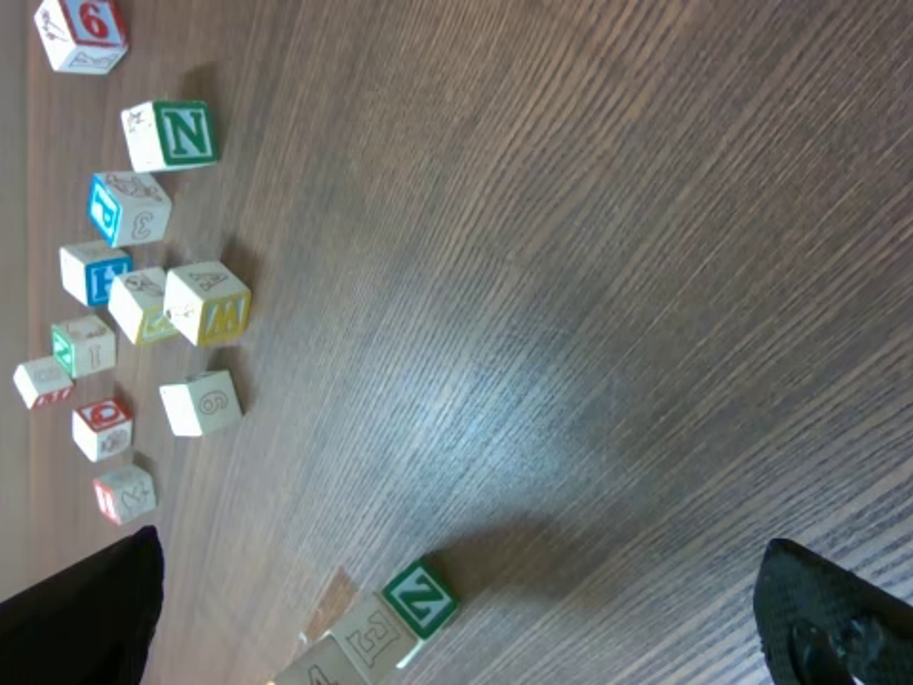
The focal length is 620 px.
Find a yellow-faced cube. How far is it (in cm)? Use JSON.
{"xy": [206, 292], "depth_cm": 30.8}
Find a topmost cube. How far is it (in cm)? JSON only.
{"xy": [82, 48], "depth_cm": 31.7}
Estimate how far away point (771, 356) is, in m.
0.181
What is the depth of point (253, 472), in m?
0.374
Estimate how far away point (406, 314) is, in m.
0.263
